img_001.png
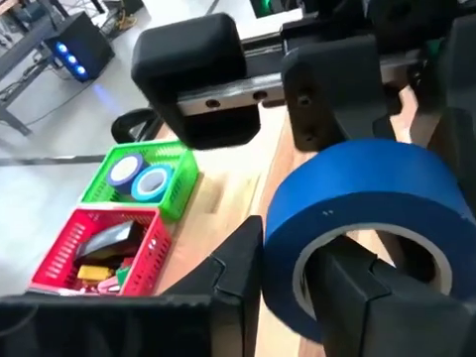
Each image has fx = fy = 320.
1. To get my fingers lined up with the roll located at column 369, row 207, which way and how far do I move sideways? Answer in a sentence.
It comes to 1.8 centimetres right.
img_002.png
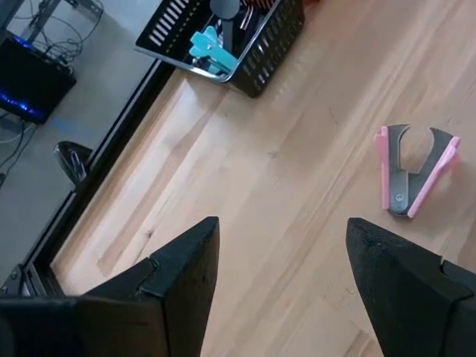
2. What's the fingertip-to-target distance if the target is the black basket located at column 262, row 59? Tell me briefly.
Around 20.1 centimetres, I'd say.
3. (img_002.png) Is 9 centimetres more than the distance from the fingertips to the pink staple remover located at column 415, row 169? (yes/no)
No.
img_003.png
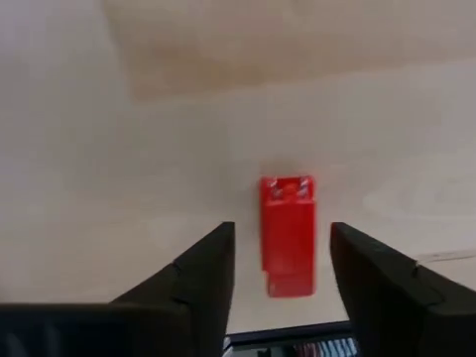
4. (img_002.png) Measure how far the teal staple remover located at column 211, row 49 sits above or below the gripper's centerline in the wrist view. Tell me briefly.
7.0 centimetres up in the tool frame.
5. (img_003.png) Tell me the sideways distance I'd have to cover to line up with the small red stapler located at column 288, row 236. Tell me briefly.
Should be 0.3 centimetres right.
